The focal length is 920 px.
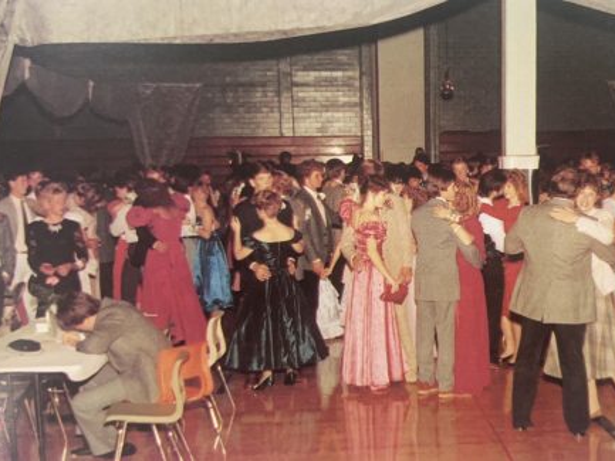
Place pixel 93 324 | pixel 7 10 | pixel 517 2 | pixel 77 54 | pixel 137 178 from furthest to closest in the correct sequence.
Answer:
1. pixel 77 54
2. pixel 137 178
3. pixel 517 2
4. pixel 7 10
5. pixel 93 324

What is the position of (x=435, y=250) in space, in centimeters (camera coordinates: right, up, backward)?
(87, -13, -620)

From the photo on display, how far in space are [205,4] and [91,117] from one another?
27.8 ft

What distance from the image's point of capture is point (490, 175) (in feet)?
22.9

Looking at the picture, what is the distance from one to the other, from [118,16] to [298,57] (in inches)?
341

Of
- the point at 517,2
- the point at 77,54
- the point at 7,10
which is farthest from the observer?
the point at 77,54

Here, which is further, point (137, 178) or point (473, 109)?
point (473, 109)

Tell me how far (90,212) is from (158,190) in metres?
1.96

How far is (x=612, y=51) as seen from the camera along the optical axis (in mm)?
14191

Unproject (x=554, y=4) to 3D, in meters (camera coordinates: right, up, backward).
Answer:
(3.80, 3.47, -14.00)

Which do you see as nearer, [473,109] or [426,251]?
[426,251]

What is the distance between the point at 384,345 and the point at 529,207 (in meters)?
1.76

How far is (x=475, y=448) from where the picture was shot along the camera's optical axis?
538cm

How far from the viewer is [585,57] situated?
559 inches

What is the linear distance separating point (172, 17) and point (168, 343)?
211 cm

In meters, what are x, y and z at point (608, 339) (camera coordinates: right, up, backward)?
(1.86, -0.67, -5.60)

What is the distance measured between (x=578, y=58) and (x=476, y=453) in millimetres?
10266

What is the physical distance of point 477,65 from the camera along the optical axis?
1411 centimetres

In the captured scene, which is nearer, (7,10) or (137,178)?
(7,10)

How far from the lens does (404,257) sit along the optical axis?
263 inches

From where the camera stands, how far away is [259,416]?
20.5ft

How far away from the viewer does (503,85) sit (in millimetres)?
7292

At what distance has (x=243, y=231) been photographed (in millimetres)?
6671
